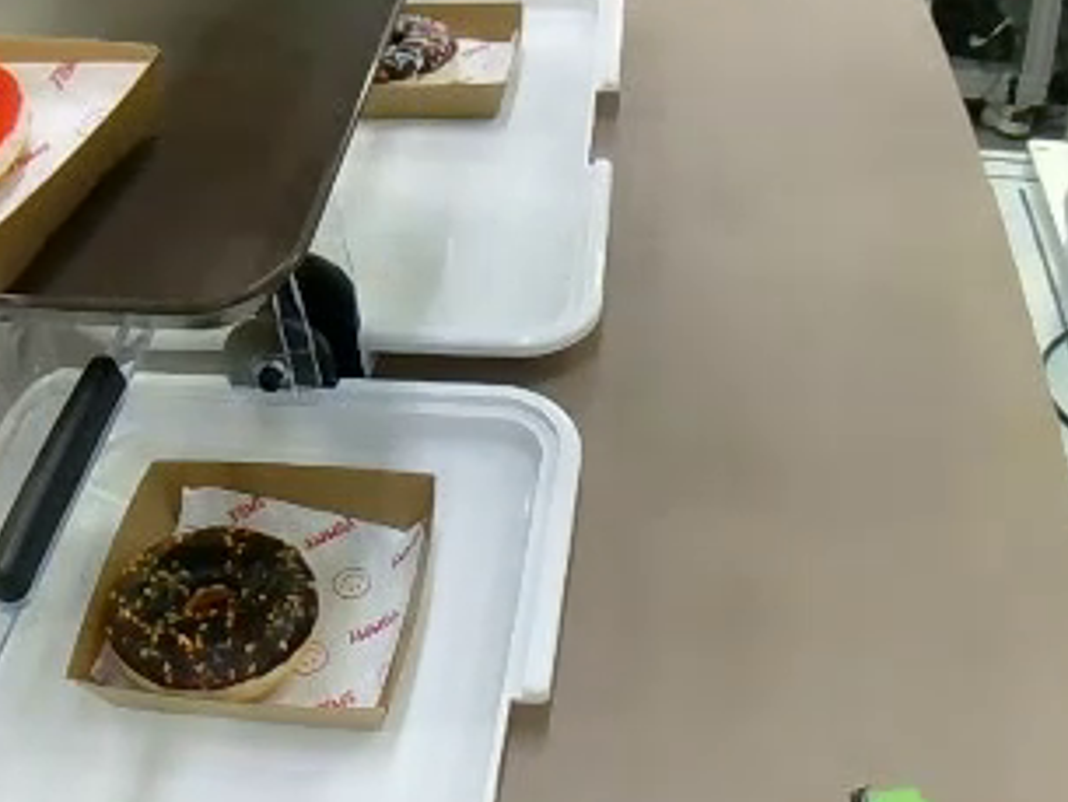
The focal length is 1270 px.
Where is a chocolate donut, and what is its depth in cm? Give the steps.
Pixel: (215, 611)
Endpoints: (111, 599), (312, 623)
Span in the image = sqrt((312 - 111)^2 + (623 - 599)^2) = 202 px
Actual span ≈ 9.0 cm
Distance = focal length * actual span / span in the image = 1270 * 9.0 / 202 = 56.6 cm
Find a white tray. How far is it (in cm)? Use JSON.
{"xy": [470, 225], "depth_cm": 75.2}
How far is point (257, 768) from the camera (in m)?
0.511
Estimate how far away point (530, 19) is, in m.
0.937
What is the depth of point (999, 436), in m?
0.607
